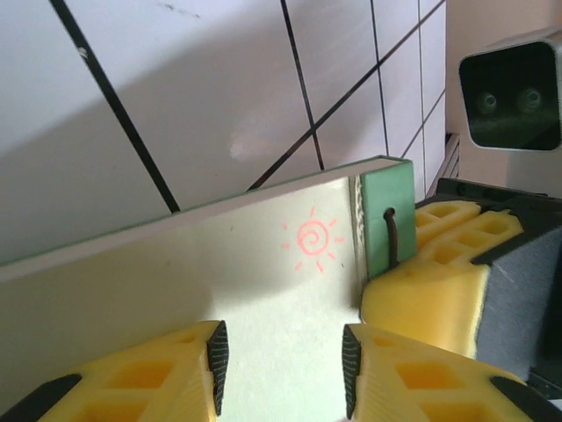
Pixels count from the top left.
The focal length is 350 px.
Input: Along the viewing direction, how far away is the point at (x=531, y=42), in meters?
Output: 0.124m
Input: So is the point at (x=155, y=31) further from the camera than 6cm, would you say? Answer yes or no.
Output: yes
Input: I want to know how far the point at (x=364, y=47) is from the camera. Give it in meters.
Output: 0.236m
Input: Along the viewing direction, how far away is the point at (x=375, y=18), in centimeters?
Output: 24.3cm
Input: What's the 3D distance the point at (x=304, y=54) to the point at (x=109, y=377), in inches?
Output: 6.7in
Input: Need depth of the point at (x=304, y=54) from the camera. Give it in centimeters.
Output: 18.2cm
